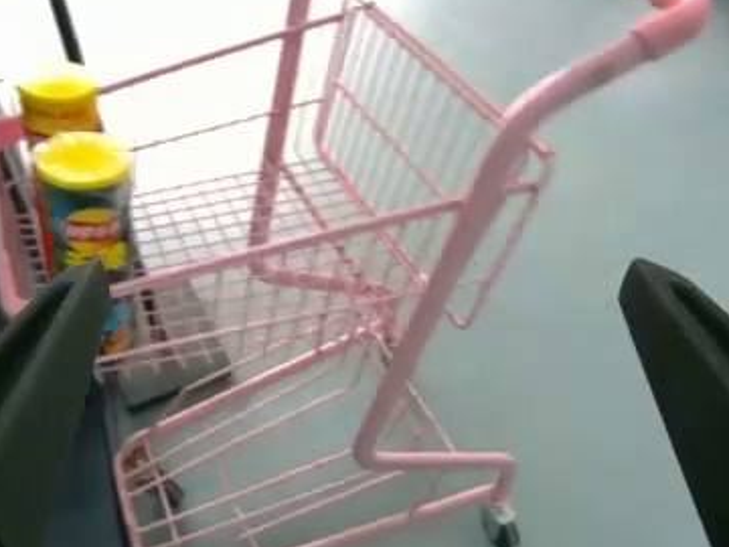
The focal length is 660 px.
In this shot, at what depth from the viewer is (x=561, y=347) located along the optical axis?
1444mm

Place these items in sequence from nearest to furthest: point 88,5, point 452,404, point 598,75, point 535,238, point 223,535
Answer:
point 598,75
point 223,535
point 452,404
point 535,238
point 88,5

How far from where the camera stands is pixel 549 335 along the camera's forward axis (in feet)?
4.80

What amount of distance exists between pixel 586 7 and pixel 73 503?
8.842 feet

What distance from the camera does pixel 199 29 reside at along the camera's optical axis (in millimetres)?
2357

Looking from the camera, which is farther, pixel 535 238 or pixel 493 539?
pixel 535 238

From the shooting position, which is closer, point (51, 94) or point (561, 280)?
point (51, 94)

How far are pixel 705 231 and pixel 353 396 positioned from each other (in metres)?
1.06

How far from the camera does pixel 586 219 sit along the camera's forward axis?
1.75 m

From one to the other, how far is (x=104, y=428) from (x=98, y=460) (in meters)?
0.06

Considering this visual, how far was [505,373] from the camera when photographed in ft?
4.56

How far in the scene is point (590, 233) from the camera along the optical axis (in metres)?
1.71

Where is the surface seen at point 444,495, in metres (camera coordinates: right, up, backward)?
(0.137, -0.387, -1.153)

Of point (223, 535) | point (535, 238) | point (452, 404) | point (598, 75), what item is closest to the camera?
point (598, 75)

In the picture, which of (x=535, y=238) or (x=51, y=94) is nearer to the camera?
(x=51, y=94)

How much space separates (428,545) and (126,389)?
2.054 ft

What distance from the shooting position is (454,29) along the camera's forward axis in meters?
2.65

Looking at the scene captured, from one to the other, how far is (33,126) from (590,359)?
1.19m

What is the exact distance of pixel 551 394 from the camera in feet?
4.46

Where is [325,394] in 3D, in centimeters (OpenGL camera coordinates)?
(-7.9, -23.6, -128.3)

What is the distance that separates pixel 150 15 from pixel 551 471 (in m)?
2.07

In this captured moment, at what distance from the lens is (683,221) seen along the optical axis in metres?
1.78

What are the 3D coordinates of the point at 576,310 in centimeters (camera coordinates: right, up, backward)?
(46.6, -8.7, -152.1)
